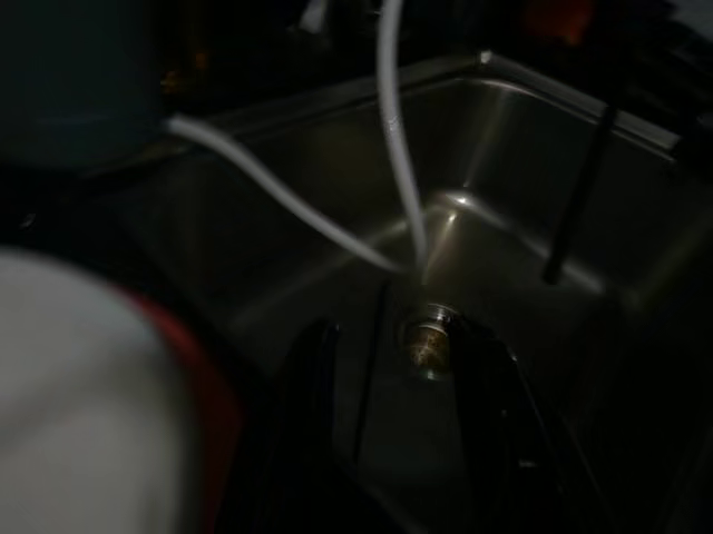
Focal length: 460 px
1. Would you say point <120, 209> is behind point <665, 269>, depth-wise, from the camera's view? Write 1 for yes and 0 for no.
0
2. Between point <382, 358> and point <513, 80>, which is further from where the shot was taken?
Of point <513, 80> and point <382, 358>, the more distant from the viewpoint is point <513, 80>.
3. please estimate depth for point <115, 335>
The distance from the camera to point <115, 335> is 15.0 cm.
4. Which has more distance from the camera: point <85, 206> or point <110, 374>?
In terms of distance to the camera, between point <110, 374> and point <85, 206> the larger belongs to point <85, 206>.
